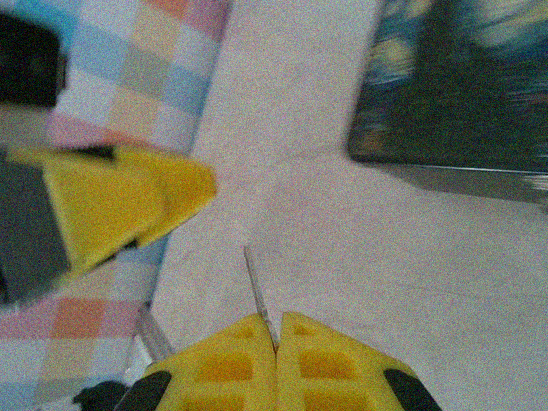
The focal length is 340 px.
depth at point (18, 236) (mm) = 117
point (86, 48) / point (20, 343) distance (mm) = 574
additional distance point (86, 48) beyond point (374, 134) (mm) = 410
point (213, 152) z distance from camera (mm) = 610
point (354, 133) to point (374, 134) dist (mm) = 17
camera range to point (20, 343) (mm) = 640
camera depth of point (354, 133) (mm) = 222
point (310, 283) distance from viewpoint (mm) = 346
